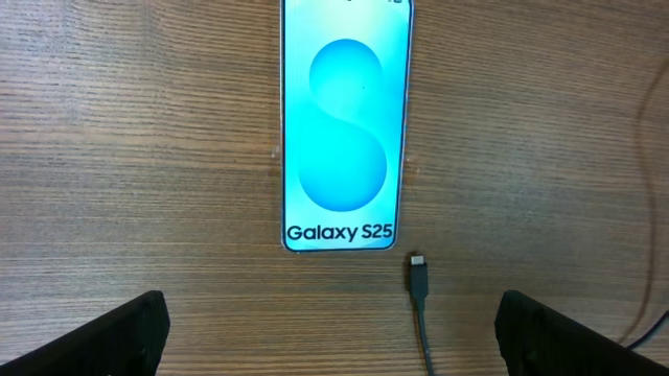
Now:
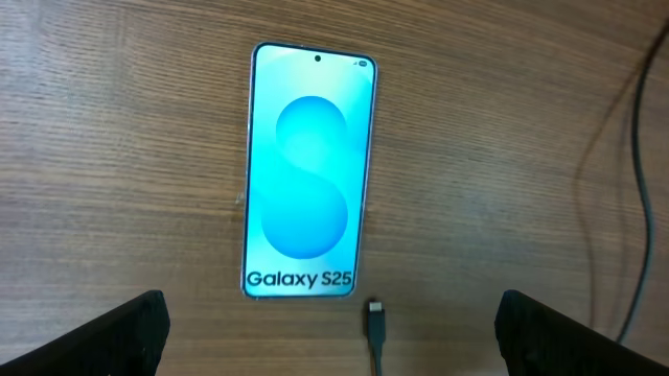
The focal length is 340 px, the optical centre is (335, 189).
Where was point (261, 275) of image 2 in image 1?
[301, 229]
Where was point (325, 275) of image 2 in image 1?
[365, 228]
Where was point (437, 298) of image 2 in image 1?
[481, 251]
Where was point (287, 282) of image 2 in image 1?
[328, 236]
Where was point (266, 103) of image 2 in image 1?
[297, 49]
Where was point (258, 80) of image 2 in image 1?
[288, 25]
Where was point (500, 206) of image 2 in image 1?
[549, 152]
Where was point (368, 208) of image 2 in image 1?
[407, 158]
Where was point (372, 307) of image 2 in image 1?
[414, 260]
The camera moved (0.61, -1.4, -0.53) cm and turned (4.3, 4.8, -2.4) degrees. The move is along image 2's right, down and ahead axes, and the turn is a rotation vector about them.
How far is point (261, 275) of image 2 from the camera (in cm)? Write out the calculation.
In image 1: (301, 229)
Lens distortion: small
Without the rotation = (301, 229) rotated by (-4.3, -4.8, 2.4) degrees = (269, 254)
Disparity in y = 254 - 275 = -21 px
Pixels from centre = 254 - 189 = 65 px
Depth = (focal length * move down - pixels from centre * move ahead) / disparity = (340 * (-1.4) - 65 * (-0.53)) / (-21) = (-476 - (-34.45)) / (-21) = -441.55 / (-21) = 21.0 cm
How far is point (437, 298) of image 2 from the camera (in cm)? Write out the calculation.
In image 1: (481, 251)
Lens distortion: small
Without the rotation = (481, 251) rotated by (-4.3, -4.8, 2.4) degrees = (447, 281)
Disparity in y = 281 - 298 = -17 px
Pixels from centre = 281 - 189 = 92 px
Depth = (focal length * move down - pixels from centre * move ahead) / disparity = (340 * (-1.4) - 92 * (-0.53)) / (-17) = (-476 - (-48.76)) / (-17) = -427.24 / (-17) = 25.1 cm
